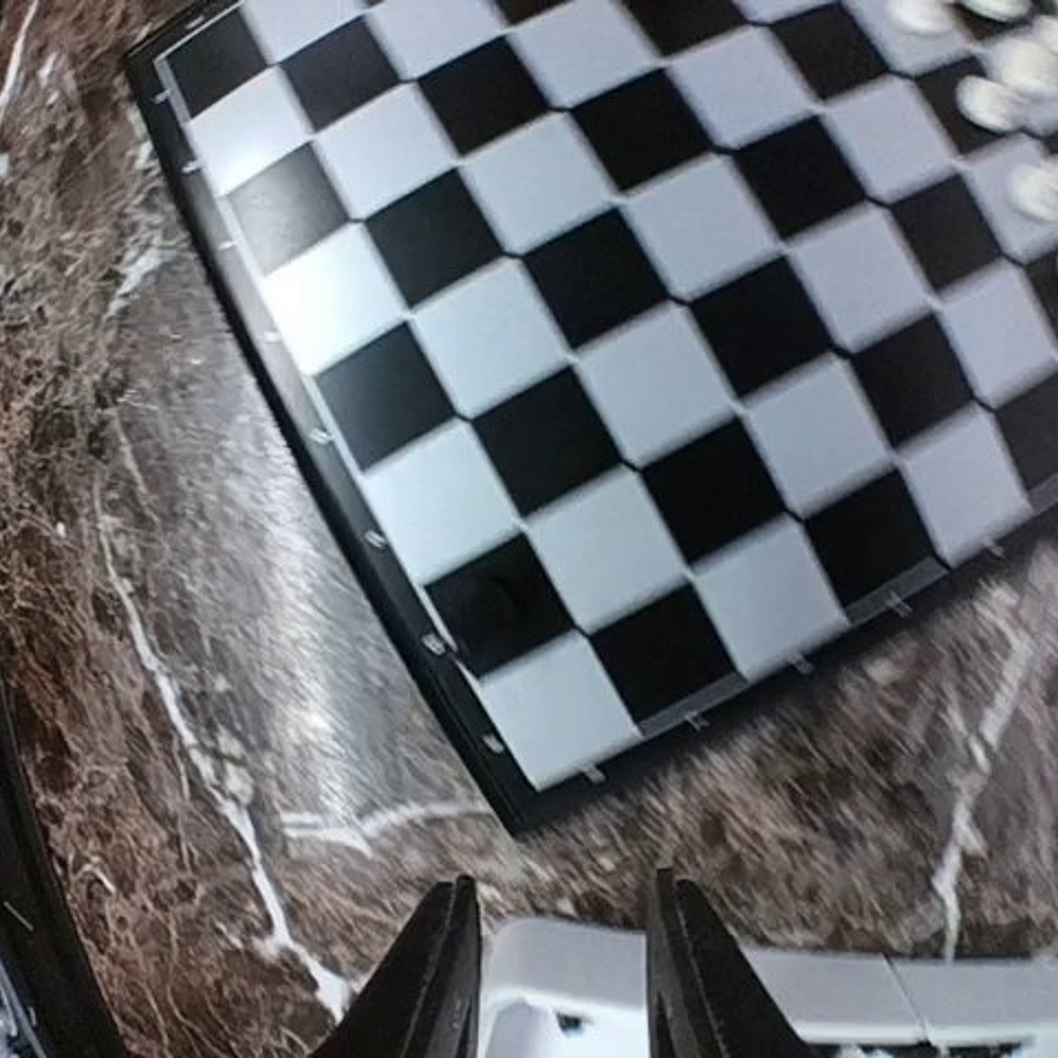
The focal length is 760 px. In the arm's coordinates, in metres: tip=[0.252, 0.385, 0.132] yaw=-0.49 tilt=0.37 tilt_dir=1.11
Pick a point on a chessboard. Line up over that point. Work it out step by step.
Chessboard: pixel (673, 351)
Spot straight below the gripper: (570, 696)
Error right in the picture ≈ 0.027 m
Error up in the picture ≈ 0.089 m
Picture right, in the arm's axes = (cos(yaw), sin(yaw)) = (cos(-0.49), sin(-0.49)) = (0.882, -0.471)
Picture up, in the arm's axes = (-sin(yaw), cos(yaw)) = (0.471, 0.882)
Move = error right × picture right + error up × picture up = 0.027 × (0.882, -0.471) + 0.089 × (0.471, 0.882) = (0.066, 0.066) m
Target = tip + move = (0.252, 0.385) + (0.066, 0.066) = (0.318, 0.451) m
Length of the move = √(0.066² + 0.066²) = 0.093 m
Already lined up (within 0.02 m)? 0.093 ≥ 0.02, so no
